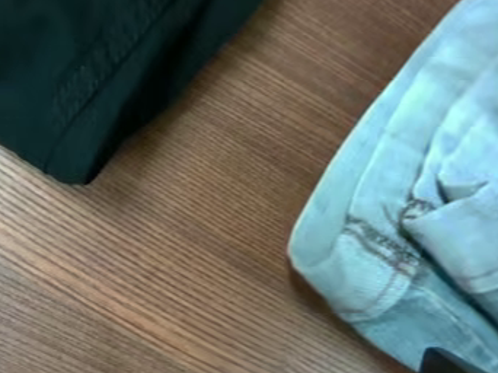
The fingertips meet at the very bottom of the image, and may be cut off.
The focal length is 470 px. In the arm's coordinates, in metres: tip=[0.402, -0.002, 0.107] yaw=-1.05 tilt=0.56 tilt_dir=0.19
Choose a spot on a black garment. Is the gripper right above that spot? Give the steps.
Black garment: pixel (56, 34)
Where the gripper would land: (136, 298)
Gap right in the picture ≈ -0.033 m
Gap up in the picture ≈ 0.096 m
Picture right, in the arm's axes = (cos(yaw), sin(yaw)) = (cos(-1.05), sin(-1.05)) = (0.498, -0.867)
Picture up, in the arm's axes = (-sin(yaw), cos(yaw)) = (0.867, 0.498)
Move = gap right × picture right + gap up × picture up = -0.033 × (0.498, -0.867) + 0.096 × (0.867, 0.498) = (0.067, 0.076) m
Target = tip + move = (0.402, -0.002) + (0.067, 0.076) = (0.469, 0.074) m
Length of the move = √(0.067² + 0.076²) = 0.101 m
Lined up (within 0.02 m)? 0.101 ≥ 0.02, so no
